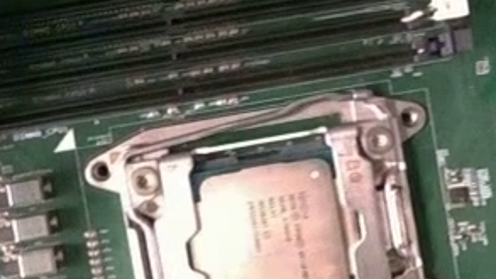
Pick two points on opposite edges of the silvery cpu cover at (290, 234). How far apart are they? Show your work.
True size ~ 8.4 cm
Endpoints: (132, 260), (413, 214)
Size in the image = sqrt((413 - 132)**2 + (260 - 214)**2) = 285 px
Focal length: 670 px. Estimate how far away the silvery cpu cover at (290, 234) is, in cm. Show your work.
Distance = focal length * true size / size in the image = 670 * 8.4 / 285 = 19.7 cm
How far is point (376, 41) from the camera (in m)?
0.202
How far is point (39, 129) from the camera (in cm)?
19.9
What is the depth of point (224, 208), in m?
0.193
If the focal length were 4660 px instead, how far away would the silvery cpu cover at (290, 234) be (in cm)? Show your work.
Distance = focal length * true size / size in the image = 4660 * 8.4 / 285 = 137.3 cm
